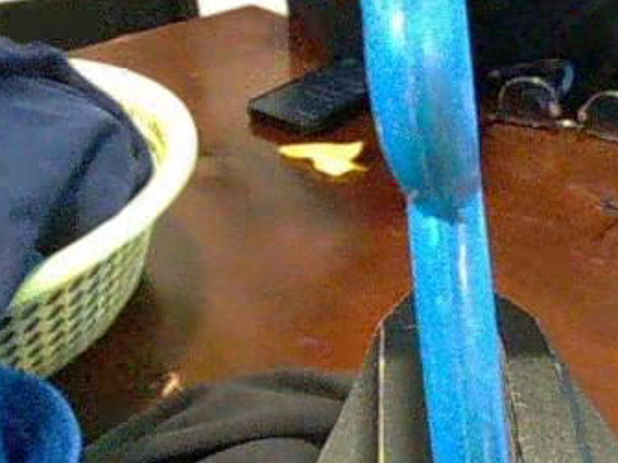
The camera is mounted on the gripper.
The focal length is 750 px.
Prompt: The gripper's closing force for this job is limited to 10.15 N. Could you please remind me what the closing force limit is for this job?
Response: The closing force limit is 10.15 N.

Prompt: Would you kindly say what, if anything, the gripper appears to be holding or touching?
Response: A long, glossy blue strip rises in front of the dark gripper-like part at the bottom, but it isn't clear whether it is being held or is part of the tool.

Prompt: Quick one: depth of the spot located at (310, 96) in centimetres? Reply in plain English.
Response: Along the camera's viewing axis, the spot located at (310, 96) is 63.5 centimetres out.

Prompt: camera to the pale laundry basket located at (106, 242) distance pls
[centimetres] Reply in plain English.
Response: The camera is separated from the pale laundry basket located at (106, 242) by 33.3 centimetres.

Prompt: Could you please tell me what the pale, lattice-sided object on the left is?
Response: It is a plastic basket with dark fabric in it.

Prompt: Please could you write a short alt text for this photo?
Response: A wrist-camera view of a brown wooden table with a pale basket of dark fabric, a glossy blue strip, a small yellow scrap and a pair of glasses.

